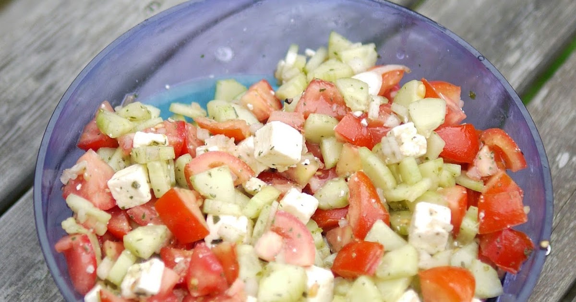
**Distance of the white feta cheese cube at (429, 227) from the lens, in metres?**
0.347

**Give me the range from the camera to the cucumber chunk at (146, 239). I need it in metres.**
0.352

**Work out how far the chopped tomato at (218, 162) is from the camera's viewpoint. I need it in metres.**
0.375

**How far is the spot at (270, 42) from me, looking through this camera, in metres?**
0.458

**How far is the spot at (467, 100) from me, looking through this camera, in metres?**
0.419

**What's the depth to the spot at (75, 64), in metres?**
0.474

